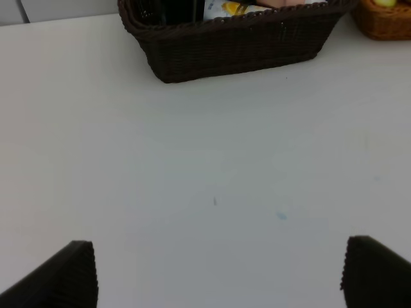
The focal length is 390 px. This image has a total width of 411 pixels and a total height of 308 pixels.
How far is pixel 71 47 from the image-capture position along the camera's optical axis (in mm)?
586

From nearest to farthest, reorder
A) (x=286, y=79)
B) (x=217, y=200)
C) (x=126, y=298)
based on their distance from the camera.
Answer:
(x=126, y=298) < (x=217, y=200) < (x=286, y=79)

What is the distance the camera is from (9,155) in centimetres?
46.8

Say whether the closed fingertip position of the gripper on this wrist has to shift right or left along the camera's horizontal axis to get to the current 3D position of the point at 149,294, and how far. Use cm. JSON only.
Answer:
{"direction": "left", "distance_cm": 6.0}

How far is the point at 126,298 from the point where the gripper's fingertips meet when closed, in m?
0.282

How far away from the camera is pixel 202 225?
1.371 feet

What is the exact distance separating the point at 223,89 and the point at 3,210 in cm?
30.7

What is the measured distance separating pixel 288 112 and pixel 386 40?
8.27 inches

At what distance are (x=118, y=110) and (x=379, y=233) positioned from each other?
0.346 meters

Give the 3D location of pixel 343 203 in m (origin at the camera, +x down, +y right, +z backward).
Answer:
(0.052, 0.150, -0.436)

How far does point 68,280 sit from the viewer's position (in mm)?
101

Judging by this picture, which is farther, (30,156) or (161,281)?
(30,156)

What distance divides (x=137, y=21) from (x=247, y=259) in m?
0.299

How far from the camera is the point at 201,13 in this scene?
0.566 meters

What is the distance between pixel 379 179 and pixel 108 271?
316 mm

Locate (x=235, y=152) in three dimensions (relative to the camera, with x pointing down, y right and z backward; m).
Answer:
(-0.004, 0.032, -0.475)

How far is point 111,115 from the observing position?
1.667 feet

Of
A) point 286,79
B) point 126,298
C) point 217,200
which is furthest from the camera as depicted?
point 286,79

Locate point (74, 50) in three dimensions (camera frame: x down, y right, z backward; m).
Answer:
(-0.157, -0.200, -0.581)

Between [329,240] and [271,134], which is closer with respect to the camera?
[329,240]

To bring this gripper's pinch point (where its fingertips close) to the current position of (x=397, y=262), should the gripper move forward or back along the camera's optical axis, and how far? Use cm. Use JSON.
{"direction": "back", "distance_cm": 2.3}

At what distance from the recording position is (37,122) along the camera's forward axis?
50.0cm

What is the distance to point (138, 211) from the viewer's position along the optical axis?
0.427 meters

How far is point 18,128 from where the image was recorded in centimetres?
49.3

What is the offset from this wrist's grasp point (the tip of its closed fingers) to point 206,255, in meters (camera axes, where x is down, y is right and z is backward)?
(0.071, -0.005, -0.274)

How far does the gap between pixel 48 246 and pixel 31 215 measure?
0.043m

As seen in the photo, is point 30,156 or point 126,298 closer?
point 126,298
